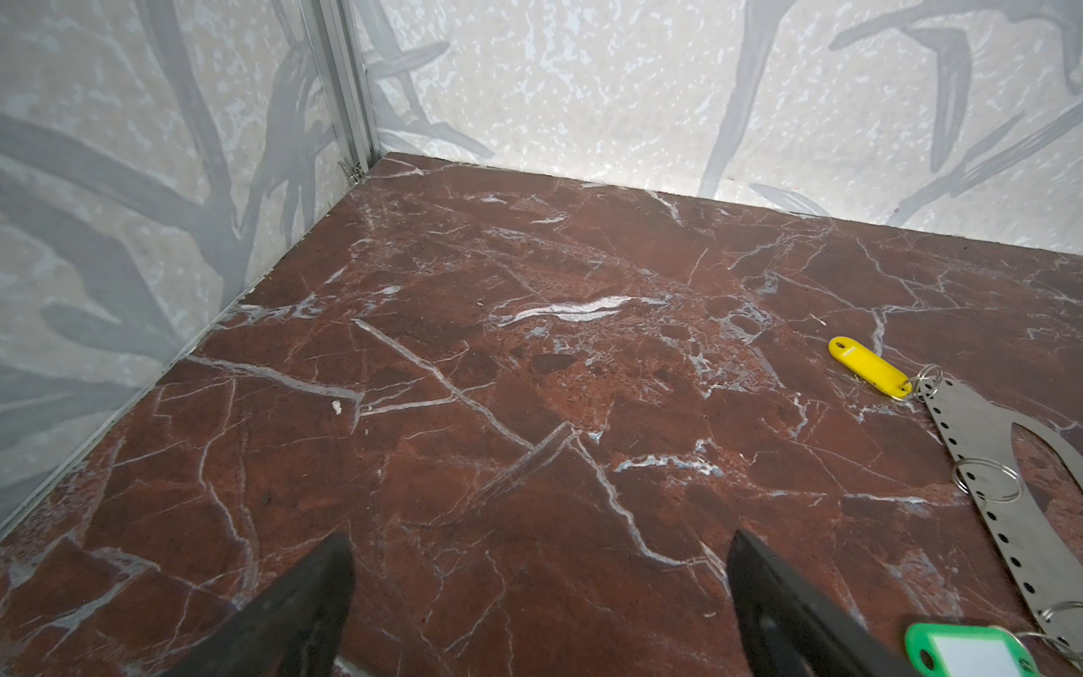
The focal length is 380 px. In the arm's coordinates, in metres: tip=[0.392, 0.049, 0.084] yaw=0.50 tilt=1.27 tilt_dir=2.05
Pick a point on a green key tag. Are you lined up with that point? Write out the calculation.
Green key tag: pixel (945, 650)
Going straight down, the gripper lands at: (524, 628)
Gap right in the picture ≈ 0.166 m
Gap up in the picture ≈ -0.007 m
Picture right, in the arm's axes = (cos(yaw), sin(yaw)) = (cos(0.50), sin(0.50)) = (0.878, 0.479)
Picture up, in the arm's axes = (-sin(yaw), cos(yaw)) = (-0.479, 0.878)
Move = gap right × picture right + gap up × picture up = 0.166 × (0.878, 0.479) + (-0.007) × (-0.479, 0.878) = (0.149, 0.073) m
Target = tip + move = (0.392, 0.049) + (0.149, 0.073) = (0.541, 0.122) m
Distance to move = √(0.149² + 0.073²) = 0.166 m
Lined up (within 0.02 m)? 0.166 ≥ 0.02, so no
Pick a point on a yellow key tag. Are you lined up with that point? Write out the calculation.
Yellow key tag: pixel (852, 354)
Going straight down, the gripper lands at: (524, 628)
Gap right in the picture ≈ 0.218 m
Gap up in the picture ≈ 0.140 m
Picture right, in the arm's axes = (cos(yaw), sin(yaw)) = (cos(0.50), sin(0.50)) = (0.878, 0.479)
Picture up, in the arm's axes = (-sin(yaw), cos(yaw)) = (-0.479, 0.878)
Move = gap right × picture right + gap up × picture up = 0.218 × (0.878, 0.479) + 0.140 × (-0.479, 0.878) = (0.124, 0.227) m
Target = tip + move = (0.392, 0.049) + (0.124, 0.227) = (0.516, 0.276) m
Distance to move = √(0.124² + 0.227²) = 0.259 m
Lined up (within 0.02 m)? 0.259 ≥ 0.02, so no
